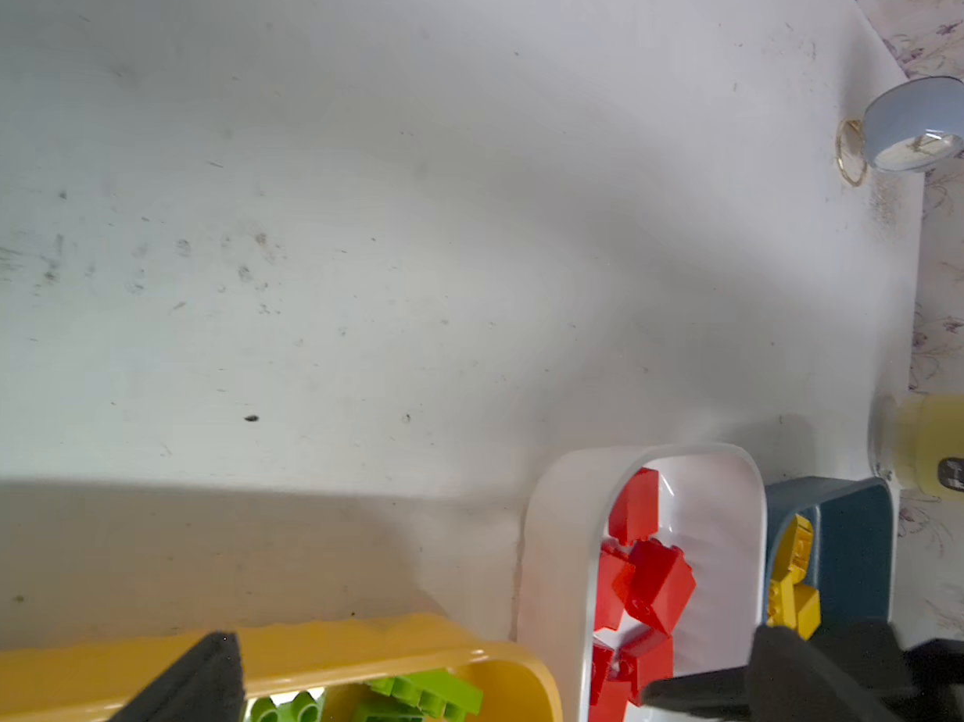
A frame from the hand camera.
Question: how much do i slide the jaws over and up or down so they're lined up on the lime green brick @ column 435, row 692
Answer: 0.027 m to the left and 0.141 m down.

Question: In this picture, how far from the camera is the lime green brick @ column 435, row 692?
Answer: I'd say 0.234 m.

